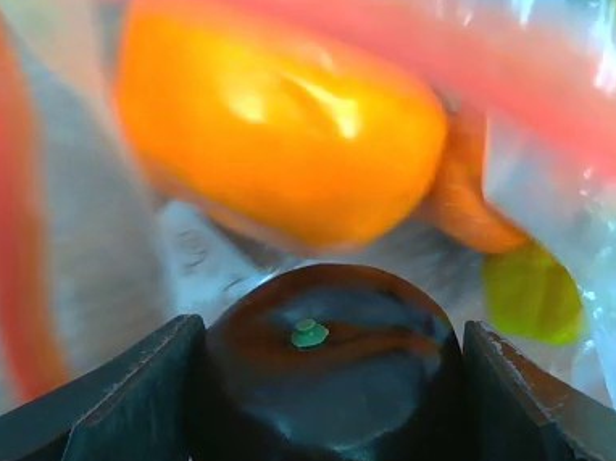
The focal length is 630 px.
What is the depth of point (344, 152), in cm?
13.9
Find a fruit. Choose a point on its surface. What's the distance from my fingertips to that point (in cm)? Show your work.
Where the fingertips would meet: pixel (333, 336), depth ~ 14.8 cm
Fruit: pixel (331, 413), depth ~ 10.6 cm
Forward = object depth - fingertip depth = 10.6 - 14.8 = -4.2 cm
Right of the fingertips ~ 0.2 cm
Down from the fingertips ~ 0.6 cm
Straight-line distance = sqrt(forward**2 + right**2 + down**2) = sqrt((-4.2)**2 + 0.2**2 + 0.6**2) = 4.2 cm
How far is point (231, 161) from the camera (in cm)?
14.1
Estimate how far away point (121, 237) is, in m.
0.192
